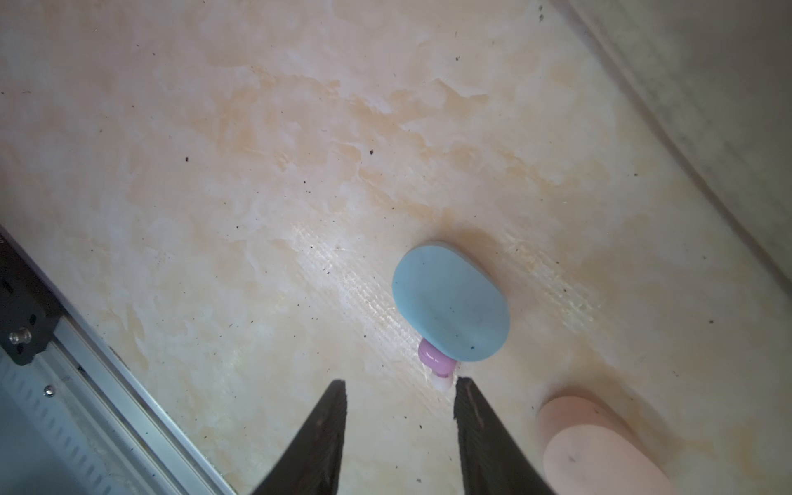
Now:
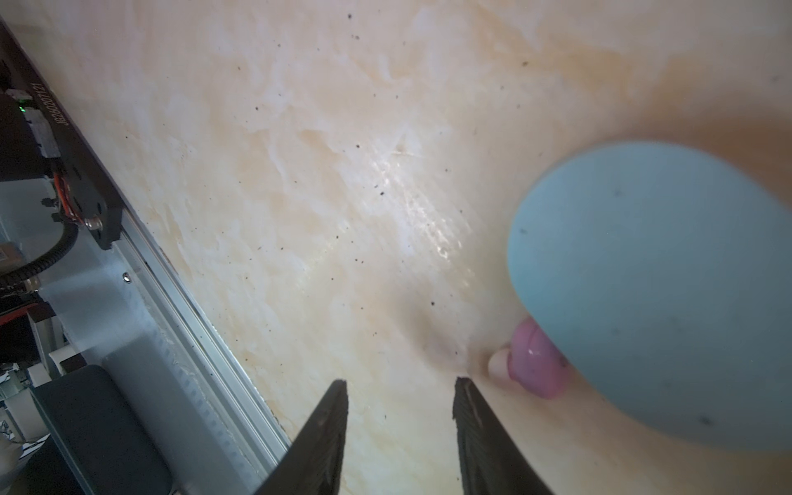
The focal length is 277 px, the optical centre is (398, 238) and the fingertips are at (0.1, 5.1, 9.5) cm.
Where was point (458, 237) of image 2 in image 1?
[374, 292]
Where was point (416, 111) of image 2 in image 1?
[345, 228]
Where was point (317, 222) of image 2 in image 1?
[282, 297]
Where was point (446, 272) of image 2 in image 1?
[370, 314]
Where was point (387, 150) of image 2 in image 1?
[330, 248]
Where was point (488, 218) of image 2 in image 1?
[387, 279]
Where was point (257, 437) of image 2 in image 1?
out of view
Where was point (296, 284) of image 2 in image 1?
[264, 347]
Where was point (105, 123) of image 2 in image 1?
[66, 240]
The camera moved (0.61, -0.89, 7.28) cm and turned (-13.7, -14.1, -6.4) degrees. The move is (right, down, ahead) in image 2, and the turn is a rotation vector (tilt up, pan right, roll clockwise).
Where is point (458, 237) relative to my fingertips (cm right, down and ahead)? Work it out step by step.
In image 1: (374, 292)
Lens distortion: small, but non-square pixels can throw off triangulation
Depth by eye ~ 9.0 cm
Right of the camera = (x - centre x) * depth / focal length = (458 - 398) * 9.0 / 277 = 1.9 cm
Down from the camera = (y - centre y) * depth / focal length = (237 - 238) * 9.0 / 277 = 0.0 cm
From the fingertips = (right, down, depth) - fingertips = (1.9, 0.0, 9.0) - (0.1, 5.1, 9.5) = (1.8, -5.1, -0.5) cm
Would closing now pinch that exact spot? no
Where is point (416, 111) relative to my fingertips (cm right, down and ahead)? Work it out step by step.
In image 1: (345, 228)
Lens distortion: small, but non-square pixels can throw off triangulation
Depth by eye ~ 8.5 cm
Right of the camera ~ 0.5 cm
Down from the camera ~ -3.6 cm
From the fingertips = (right, down, depth) - fingertips = (0.5, -3.6, 8.5) - (0.1, 5.1, 9.5) = (0.4, -8.7, -1.0) cm
Would closing now pinch that exact spot? no
